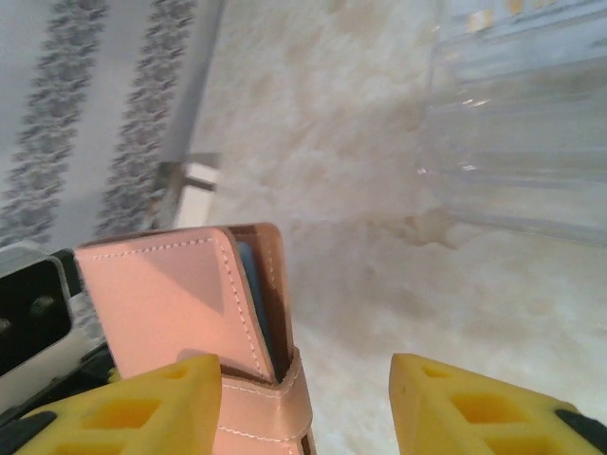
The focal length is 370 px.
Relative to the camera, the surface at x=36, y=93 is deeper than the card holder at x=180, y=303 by 0.456 m.
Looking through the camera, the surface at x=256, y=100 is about 0.482 m away.
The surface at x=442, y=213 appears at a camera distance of 0.237 m.
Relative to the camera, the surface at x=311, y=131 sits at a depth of 0.369 m.
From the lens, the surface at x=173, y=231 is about 0.108 m away.
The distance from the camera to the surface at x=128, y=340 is 0.131 m.
